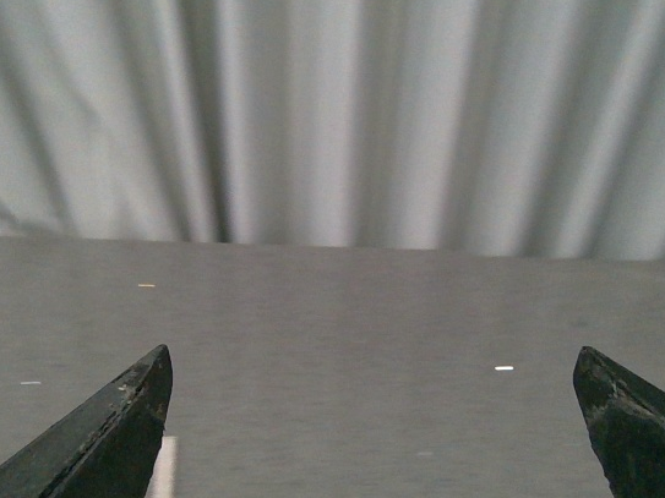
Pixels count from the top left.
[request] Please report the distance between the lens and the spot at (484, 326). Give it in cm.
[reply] 56.7
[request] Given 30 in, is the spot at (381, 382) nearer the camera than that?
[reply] yes
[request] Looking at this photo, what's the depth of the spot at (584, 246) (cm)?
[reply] 73.3
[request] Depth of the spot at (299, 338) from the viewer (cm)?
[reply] 51.7
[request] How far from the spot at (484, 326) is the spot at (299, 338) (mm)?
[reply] 217
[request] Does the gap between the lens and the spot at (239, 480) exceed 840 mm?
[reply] no
